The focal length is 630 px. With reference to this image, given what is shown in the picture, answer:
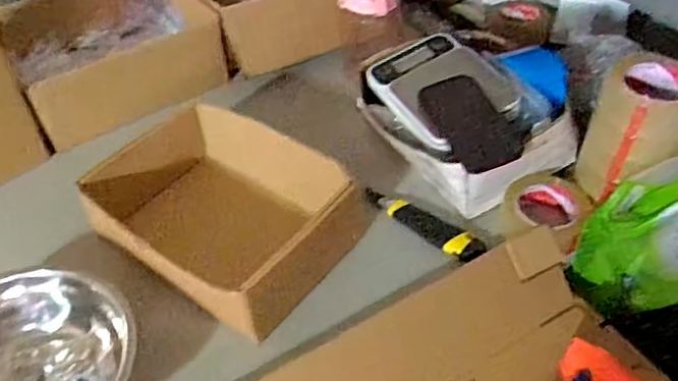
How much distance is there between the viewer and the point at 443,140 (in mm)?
839

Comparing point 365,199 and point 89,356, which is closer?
point 89,356

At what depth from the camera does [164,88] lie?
1077 millimetres

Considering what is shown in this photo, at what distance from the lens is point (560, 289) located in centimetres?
79.9

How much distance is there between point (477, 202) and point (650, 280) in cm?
28.2

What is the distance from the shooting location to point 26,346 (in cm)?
69.8

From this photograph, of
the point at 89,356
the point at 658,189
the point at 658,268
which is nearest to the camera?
the point at 89,356

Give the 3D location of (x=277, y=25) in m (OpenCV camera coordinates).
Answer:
(-0.106, -0.283, 1.082)

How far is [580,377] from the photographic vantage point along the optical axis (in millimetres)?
683

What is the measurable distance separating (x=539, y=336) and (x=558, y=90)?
35.1cm

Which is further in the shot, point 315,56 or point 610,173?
point 315,56

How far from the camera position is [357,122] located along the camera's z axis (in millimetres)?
1128

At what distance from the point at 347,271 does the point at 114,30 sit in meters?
0.641

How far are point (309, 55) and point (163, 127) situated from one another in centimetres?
31.9

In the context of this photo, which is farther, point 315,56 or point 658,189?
point 315,56

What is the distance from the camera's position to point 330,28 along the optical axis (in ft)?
3.595

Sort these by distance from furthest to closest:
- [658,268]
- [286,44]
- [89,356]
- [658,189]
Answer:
[286,44] → [658,268] → [658,189] → [89,356]

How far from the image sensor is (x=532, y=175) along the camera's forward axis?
0.841 m

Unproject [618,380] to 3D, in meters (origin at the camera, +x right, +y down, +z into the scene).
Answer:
(0.300, 0.204, 0.674)

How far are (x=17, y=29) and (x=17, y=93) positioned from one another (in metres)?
0.197

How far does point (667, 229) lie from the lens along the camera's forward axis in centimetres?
82.9

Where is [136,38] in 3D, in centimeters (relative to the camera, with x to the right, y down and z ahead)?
(-38.0, -28.6, 118.0)

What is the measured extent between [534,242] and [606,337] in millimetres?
145
